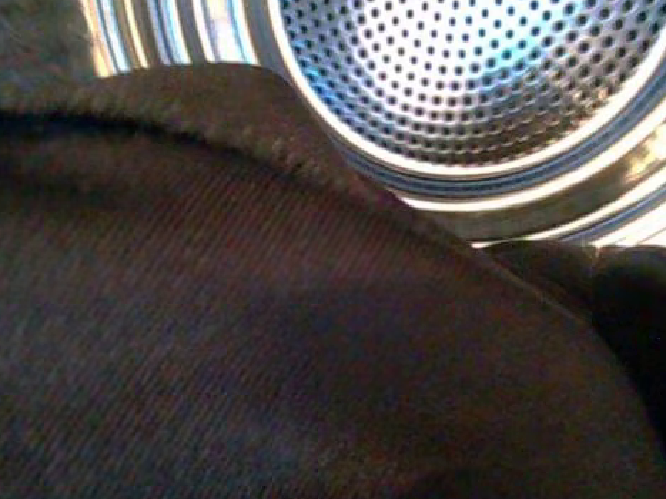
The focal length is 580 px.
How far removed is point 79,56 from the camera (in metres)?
0.395

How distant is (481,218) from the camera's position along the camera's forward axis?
1.550 feet

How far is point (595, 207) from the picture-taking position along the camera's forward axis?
0.437 m

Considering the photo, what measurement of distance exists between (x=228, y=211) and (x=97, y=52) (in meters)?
0.448

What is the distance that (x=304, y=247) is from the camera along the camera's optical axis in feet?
0.213

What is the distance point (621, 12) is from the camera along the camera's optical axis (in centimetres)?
42.5

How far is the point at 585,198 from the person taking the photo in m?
0.442

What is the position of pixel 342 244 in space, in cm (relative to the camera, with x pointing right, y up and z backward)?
(0.1, 0.1, -6.6)

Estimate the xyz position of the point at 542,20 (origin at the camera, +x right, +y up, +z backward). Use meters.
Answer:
(0.158, 0.173, -0.443)

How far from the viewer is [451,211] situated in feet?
1.584

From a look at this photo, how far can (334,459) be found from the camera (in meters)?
0.064

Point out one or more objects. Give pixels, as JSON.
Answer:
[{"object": "dark cloth", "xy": [218, 368]}]

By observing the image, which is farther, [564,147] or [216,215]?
[564,147]

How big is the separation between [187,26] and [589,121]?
32.8 centimetres

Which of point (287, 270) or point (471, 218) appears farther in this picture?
point (471, 218)

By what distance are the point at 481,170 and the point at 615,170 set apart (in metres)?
0.099

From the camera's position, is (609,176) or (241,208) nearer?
(241,208)

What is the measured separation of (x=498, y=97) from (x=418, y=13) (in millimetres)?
93
